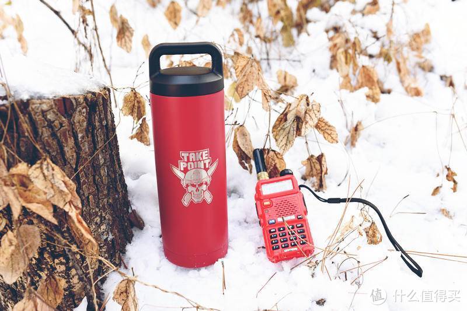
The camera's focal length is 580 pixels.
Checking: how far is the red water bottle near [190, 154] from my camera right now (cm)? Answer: Somewhere near 61.0 centimetres.
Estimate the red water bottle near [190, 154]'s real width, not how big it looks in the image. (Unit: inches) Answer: Just about 2.9 inches.
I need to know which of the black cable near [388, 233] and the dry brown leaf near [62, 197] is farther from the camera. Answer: Farther: the black cable
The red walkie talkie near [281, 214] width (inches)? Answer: It measures about 2.2 inches.
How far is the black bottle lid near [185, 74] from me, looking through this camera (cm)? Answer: Approximately 58.8 centimetres.
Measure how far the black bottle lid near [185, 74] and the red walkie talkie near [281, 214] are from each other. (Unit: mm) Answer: ~201 millimetres
